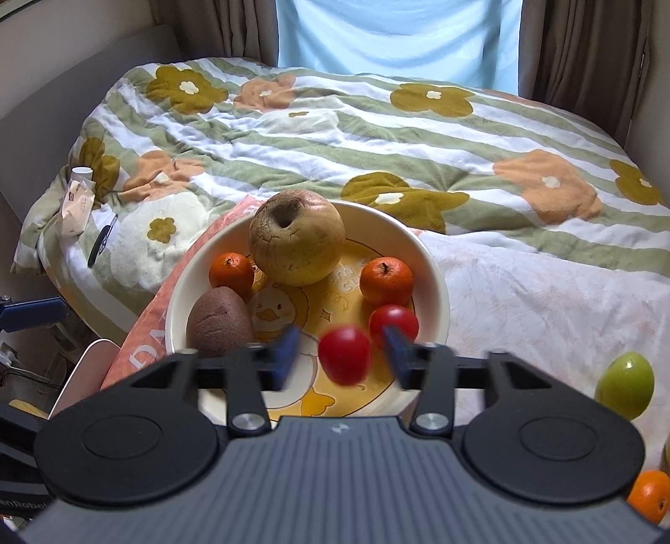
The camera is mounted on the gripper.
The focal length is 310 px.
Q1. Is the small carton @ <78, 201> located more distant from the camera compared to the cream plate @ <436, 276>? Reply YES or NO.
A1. YES

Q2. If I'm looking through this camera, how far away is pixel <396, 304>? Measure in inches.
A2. Somewhere near 8.4 in.

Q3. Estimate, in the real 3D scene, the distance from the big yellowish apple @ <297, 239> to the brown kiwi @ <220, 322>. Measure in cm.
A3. Around 7.6 cm, point to point.

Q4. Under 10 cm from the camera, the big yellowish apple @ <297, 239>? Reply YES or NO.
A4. NO

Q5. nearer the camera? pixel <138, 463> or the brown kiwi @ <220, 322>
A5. That's pixel <138, 463>.

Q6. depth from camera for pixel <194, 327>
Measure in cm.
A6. The camera is 19.2 cm from pixel <194, 327>.

